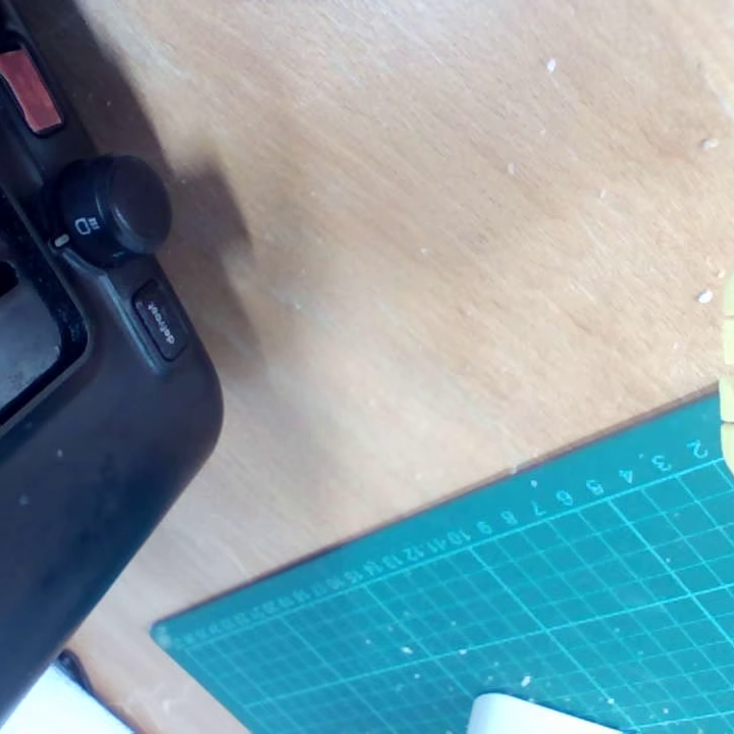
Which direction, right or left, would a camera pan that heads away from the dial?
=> right
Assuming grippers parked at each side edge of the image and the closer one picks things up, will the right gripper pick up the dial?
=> no
